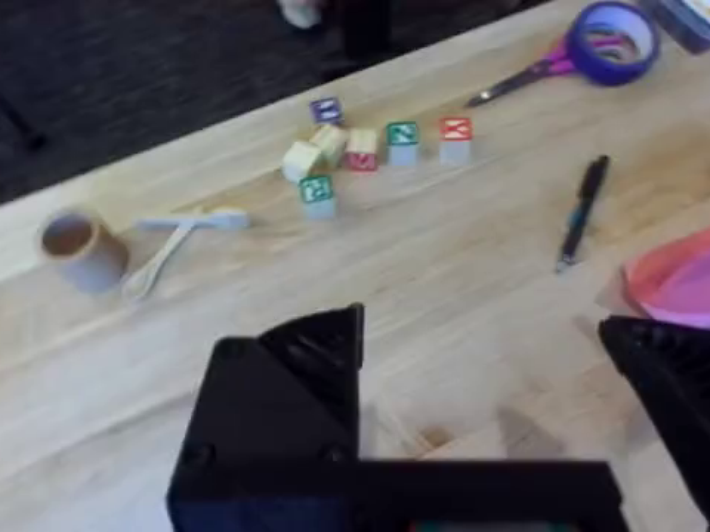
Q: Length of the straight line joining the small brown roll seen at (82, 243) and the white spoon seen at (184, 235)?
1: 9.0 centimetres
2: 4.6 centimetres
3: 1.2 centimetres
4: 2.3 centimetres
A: 1
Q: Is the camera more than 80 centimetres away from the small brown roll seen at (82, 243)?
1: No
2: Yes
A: 1
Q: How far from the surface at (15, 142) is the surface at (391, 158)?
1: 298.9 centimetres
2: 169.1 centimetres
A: 2
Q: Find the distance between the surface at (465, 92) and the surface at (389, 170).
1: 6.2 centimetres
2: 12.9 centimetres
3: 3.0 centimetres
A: 2
